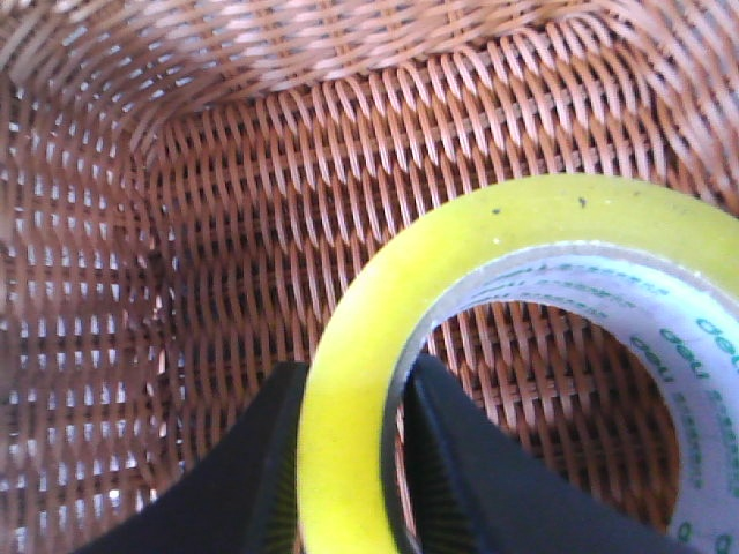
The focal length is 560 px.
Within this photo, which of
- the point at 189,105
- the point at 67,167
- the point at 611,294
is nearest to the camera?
the point at 611,294

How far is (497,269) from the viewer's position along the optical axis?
98mm

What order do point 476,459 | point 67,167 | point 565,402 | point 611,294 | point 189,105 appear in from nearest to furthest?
point 476,459 → point 611,294 → point 565,402 → point 67,167 → point 189,105

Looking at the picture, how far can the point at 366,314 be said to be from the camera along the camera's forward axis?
95 millimetres

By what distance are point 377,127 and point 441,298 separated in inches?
4.39

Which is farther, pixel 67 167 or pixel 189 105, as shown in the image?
pixel 189 105

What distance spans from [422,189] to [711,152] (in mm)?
83

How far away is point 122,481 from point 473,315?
117 mm

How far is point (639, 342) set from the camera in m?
0.135

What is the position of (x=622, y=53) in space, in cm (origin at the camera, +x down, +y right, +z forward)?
(-6.2, 7.9, 17.9)

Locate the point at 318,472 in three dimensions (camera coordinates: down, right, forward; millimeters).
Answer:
(34, -8, 89)

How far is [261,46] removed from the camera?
19.5cm

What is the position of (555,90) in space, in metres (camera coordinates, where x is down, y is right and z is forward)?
(-0.052, 0.059, 0.182)

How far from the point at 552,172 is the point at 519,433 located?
7.9 centimetres

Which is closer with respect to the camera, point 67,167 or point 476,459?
point 476,459

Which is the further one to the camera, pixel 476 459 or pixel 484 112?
pixel 484 112

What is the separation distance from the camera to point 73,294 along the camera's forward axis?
0.574 ft

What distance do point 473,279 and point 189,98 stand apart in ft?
0.513

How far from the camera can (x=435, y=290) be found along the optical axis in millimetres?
95

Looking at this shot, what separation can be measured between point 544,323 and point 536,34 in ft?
0.312

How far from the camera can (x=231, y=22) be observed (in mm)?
187

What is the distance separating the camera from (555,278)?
0.385 ft

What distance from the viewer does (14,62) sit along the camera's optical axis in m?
0.178
